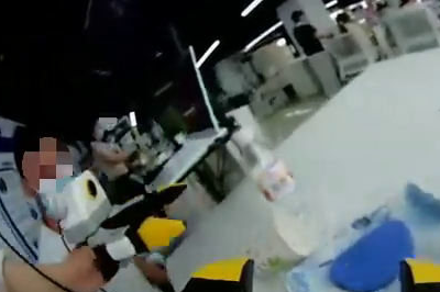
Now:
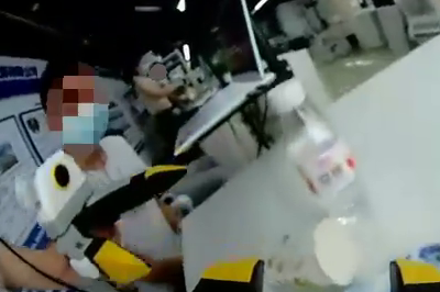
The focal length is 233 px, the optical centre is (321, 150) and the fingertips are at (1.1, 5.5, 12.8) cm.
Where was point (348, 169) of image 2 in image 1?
[290, 179]
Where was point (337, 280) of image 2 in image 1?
[301, 253]
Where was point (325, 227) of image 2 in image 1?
[284, 221]
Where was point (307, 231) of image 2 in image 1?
[272, 227]
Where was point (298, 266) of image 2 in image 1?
[270, 249]
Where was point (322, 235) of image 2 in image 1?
[284, 227]
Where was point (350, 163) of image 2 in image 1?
[291, 175]
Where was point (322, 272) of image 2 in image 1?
[291, 251]
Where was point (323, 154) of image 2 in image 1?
[272, 169]
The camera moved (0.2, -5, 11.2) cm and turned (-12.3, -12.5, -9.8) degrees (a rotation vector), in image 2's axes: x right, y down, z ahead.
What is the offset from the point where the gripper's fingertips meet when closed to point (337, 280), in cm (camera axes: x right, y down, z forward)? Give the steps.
In image 1: (301, 253)
Lens distortion: too large to triangulate
Depth by eye ≈ 17.4 cm
Right of the camera ≈ 1.3 cm
Down from the camera ≈ 11.0 cm
From the fingertips = (right, down, depth) - fingertips = (1.3, 11.0, 17.4) - (1.1, 5.5, 12.8) = (0.2, 5.5, 4.6) cm
Between the fingers? no
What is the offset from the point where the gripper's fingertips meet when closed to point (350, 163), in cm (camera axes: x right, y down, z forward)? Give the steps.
In image 1: (291, 175)
Lens distortion: small
Corrected for the turn = (291, 175) rotated by (12.3, 12.5, 9.8) degrees = (342, 124)
Shift in y = 124 - 163 = -39 px
Pixels from centre = 124 - 150 = -26 px
Depth = (focal length × move down - pixels from centre × move ahead) / shift = (233 × (-5) - (-26) × 11.2) / (-39) = (-1165 - (-291.2)) / (-39) = -873.8 / (-39) = 22.4 cm
Right of the camera = (x - centre x) × depth / focal length = (350 - 321) × 22.4 / 233 = 2.8 cm
Down from the camera = (y - centre y) × depth / focal length = (163 - 150) × 22.4 / 233 = 1.2 cm
From the fingertips = (right, down, depth) - fingertips = (2.8, 1.2, 22.4) - (1.1, 5.5, 12.8) = (1.7, -4.3, 9.6) cm
Between the fingers? no
